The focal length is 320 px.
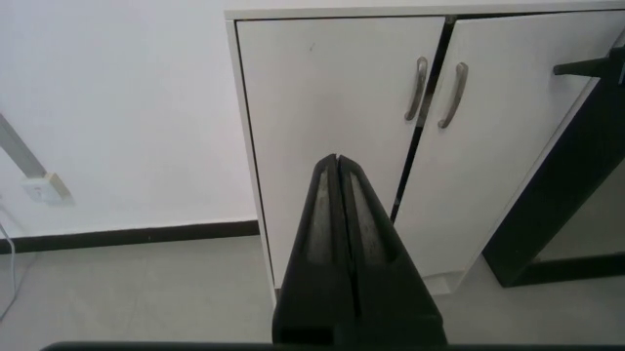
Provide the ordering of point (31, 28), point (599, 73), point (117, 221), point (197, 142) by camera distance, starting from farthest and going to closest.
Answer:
1. point (117, 221)
2. point (197, 142)
3. point (31, 28)
4. point (599, 73)

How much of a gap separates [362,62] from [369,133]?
4.99 inches

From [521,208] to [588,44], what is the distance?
0.569 meters

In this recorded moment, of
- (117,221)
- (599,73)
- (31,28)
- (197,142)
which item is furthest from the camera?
(117,221)

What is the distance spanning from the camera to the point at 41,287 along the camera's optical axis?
1035 mm

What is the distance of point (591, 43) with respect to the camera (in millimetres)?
474

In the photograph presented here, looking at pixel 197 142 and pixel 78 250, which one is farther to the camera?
pixel 78 250

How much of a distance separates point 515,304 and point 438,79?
36.38 inches

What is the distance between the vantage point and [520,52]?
0.470 m

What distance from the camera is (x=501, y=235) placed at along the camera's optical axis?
1.016m

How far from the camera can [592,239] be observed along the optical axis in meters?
0.927

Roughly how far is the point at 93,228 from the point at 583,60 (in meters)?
1.351

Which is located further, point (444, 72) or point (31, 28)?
point (31, 28)

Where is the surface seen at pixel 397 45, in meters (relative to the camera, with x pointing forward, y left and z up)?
(0.435, -0.123, 0.182)

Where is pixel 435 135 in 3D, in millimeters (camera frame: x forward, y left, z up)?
(560, -223, 76)

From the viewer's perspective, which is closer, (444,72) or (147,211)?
(444,72)

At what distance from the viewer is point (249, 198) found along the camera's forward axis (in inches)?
41.44

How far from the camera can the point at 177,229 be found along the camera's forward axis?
43.59 inches

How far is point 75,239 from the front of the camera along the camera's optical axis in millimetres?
1091

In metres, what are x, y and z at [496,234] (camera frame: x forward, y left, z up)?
(1.043, -0.622, -0.186)

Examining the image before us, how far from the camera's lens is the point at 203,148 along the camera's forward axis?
2.959 ft

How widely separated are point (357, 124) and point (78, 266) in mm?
1099

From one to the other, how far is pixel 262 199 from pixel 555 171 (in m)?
0.747
